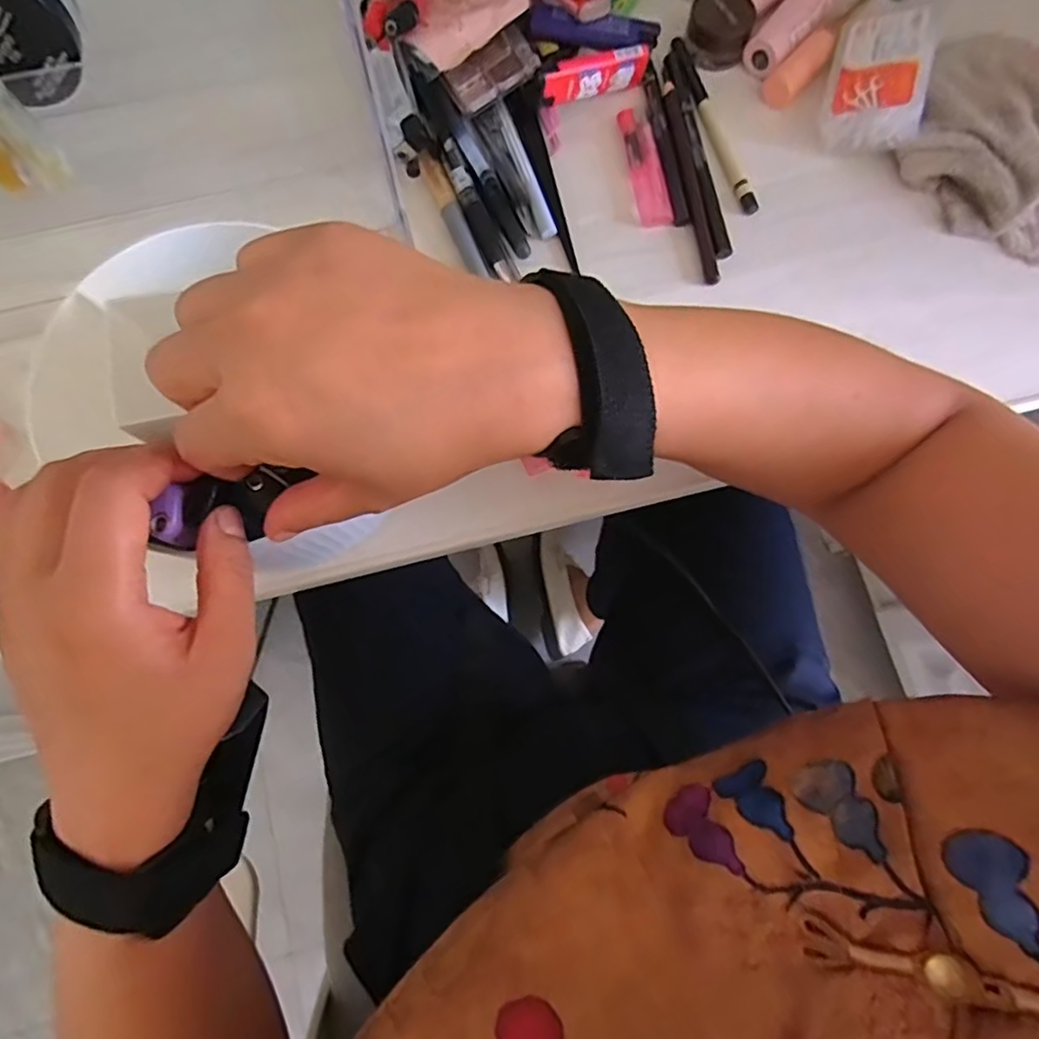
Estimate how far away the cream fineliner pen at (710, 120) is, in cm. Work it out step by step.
Edge pixels: (673, 39), (753, 214)
Physical span across the line of sight: about 11.6 cm
Span in pixels = sqrt((753 - 673)^2 + (214 - 39)^2) = 192 px
Focal length: about 610 px
Depth = focal length * physical span / span in pixels = 610 * 11.6 / 192 = 36.9 cm
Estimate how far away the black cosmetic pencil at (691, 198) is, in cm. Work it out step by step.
Edge pixels: (668, 88), (714, 283)
Physical span across the line of sight: about 11.8 cm
Span in pixels = sqrt((714 - 668)^2 + (283 - 88)^2) = 200 px
Depth = focal length * physical span / span in pixels = 610 * 11.8 / 200 = 36.0 cm
